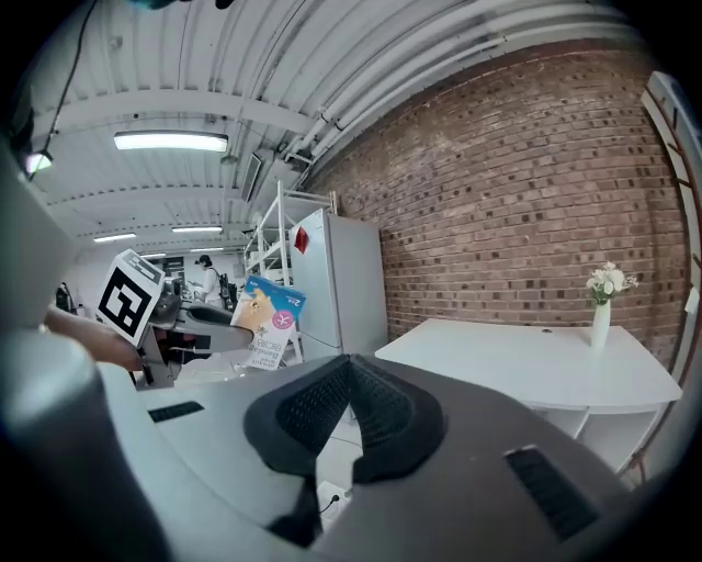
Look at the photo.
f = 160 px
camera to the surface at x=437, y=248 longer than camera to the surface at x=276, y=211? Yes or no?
No.
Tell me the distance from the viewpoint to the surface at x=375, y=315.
1.27 m.
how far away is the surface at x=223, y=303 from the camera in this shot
2.48 m.
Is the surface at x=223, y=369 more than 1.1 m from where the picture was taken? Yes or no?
Yes.
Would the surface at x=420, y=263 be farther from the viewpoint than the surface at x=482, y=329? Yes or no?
Yes.
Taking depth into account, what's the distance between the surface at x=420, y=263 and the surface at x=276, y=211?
1.53 m.
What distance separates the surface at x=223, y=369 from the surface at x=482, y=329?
3.04 m.
